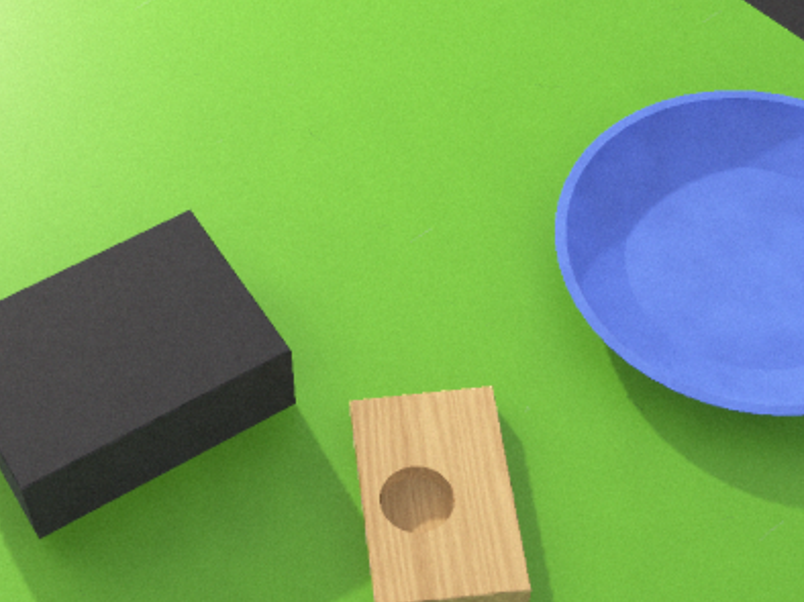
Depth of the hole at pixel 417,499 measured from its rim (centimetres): 1 centimetre
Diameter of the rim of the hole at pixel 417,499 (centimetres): 3 centimetres
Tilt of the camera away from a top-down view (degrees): 35 deg
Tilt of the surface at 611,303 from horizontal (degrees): 26 deg
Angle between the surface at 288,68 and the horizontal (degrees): 0 deg
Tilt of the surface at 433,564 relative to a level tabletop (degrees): 0 deg
